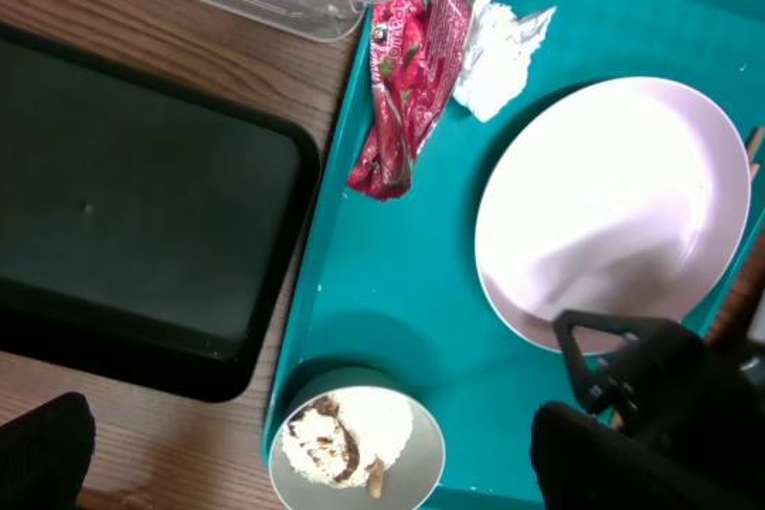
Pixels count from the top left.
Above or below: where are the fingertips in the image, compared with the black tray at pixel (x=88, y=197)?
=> below
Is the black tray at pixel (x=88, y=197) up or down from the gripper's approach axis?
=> down
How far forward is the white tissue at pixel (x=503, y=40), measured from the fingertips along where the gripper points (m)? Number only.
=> 0.208
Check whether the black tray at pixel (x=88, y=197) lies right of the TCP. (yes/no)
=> no
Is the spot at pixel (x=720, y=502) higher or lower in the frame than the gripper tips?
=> lower
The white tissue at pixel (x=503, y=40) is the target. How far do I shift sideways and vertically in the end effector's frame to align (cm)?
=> 10.4 right / 6.8 up
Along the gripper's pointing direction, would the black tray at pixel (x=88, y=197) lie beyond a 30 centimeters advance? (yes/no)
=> no
